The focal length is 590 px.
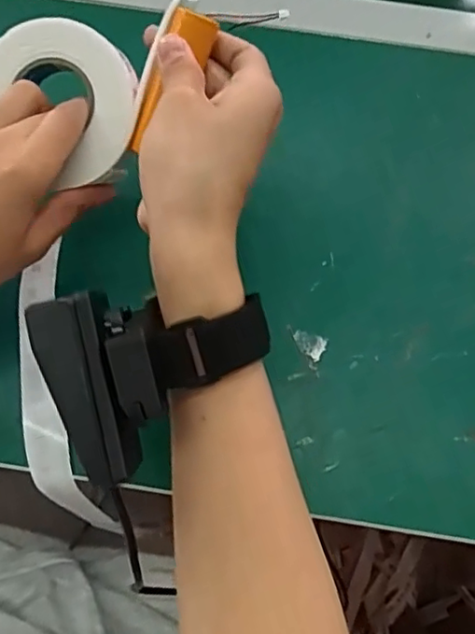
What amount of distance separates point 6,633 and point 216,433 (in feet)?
0.611

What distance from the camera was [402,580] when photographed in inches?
29.78

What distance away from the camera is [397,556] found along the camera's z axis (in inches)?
30.30

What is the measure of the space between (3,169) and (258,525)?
17.8 cm

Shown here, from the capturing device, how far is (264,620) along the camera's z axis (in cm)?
23.7

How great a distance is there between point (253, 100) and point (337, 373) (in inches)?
5.87

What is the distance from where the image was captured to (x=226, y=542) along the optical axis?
9.55 inches

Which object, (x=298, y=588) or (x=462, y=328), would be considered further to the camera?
(x=462, y=328)

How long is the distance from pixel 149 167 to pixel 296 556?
0.520ft

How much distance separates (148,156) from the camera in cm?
22.8

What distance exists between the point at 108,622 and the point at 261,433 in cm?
26.4

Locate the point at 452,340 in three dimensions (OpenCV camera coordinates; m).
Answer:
(0.115, 0.010, 0.319)

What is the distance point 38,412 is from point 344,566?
56.3cm

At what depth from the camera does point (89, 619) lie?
397 millimetres

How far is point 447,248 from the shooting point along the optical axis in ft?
1.107

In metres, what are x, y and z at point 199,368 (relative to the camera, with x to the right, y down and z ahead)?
(-0.014, 0.018, 0.235)

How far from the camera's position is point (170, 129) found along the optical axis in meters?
0.225

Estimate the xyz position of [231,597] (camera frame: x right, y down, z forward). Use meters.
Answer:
(-0.001, 0.102, 0.241)

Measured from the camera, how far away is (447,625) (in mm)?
781
